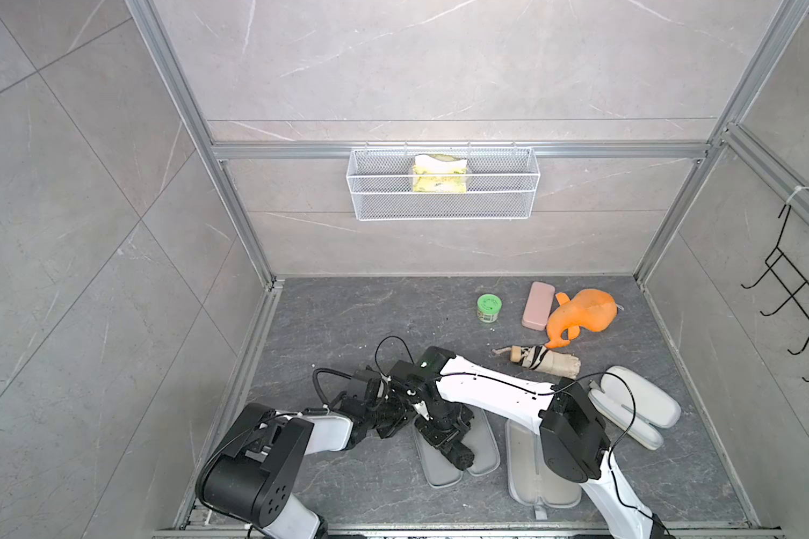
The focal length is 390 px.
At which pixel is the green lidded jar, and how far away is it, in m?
(489, 305), 1.102 m
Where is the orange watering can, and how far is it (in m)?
(594, 309), 1.056 m
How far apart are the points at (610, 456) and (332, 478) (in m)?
0.576
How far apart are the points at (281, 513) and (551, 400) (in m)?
0.379
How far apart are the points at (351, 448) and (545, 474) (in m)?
0.429
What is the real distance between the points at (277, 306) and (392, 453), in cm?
57.7
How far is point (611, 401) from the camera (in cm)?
96.6
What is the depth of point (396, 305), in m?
1.166
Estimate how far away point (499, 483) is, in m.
0.842
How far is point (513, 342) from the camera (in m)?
1.080
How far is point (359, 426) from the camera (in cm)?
71.4
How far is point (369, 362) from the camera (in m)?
1.042
